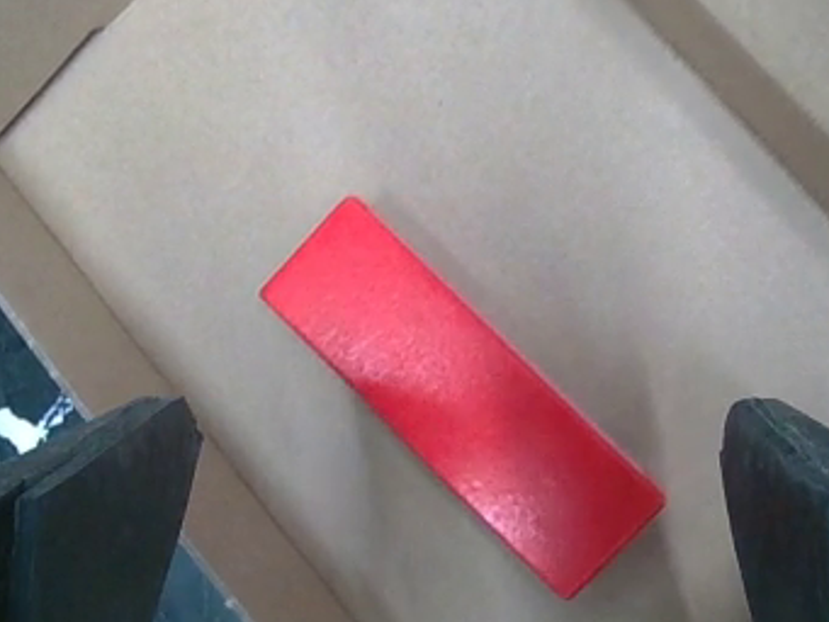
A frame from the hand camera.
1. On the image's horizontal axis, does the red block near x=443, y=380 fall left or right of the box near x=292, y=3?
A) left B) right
B
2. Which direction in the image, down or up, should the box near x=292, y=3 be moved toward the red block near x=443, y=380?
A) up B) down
B
